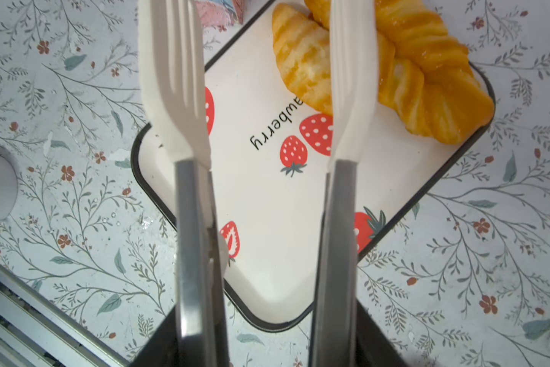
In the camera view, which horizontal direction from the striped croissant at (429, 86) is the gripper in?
left
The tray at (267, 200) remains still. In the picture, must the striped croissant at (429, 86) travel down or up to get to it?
down
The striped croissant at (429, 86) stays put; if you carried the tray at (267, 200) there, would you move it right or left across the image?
right
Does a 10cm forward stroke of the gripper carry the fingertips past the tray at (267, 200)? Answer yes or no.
no
